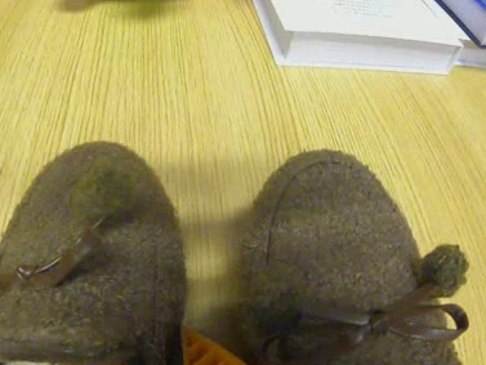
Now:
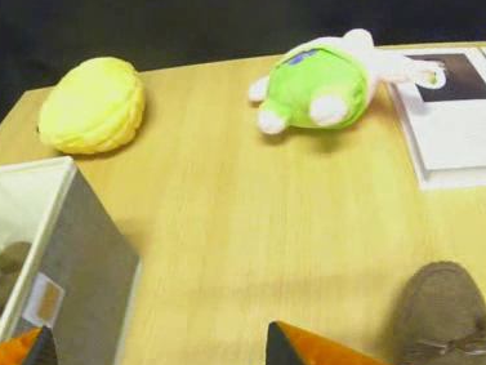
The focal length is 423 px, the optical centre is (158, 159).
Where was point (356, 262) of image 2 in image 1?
[172, 154]
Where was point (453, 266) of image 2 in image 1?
[344, 158]
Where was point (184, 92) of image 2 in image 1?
out of view
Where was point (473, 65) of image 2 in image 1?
out of view
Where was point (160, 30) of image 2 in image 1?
out of view
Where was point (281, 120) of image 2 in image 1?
out of view
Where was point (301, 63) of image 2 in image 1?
out of view
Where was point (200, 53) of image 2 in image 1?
out of view
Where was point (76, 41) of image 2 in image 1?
out of view
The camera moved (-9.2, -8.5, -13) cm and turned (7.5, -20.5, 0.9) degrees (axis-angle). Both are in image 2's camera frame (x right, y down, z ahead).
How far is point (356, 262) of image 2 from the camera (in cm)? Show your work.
In image 1: (172, 154)
Lens distortion: too large to triangulate
Estimated depth ~ 36.0 cm
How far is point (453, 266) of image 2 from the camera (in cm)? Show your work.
In image 1: (344, 158)
Lens distortion: too large to triangulate
Estimated depth ~ 26.8 cm
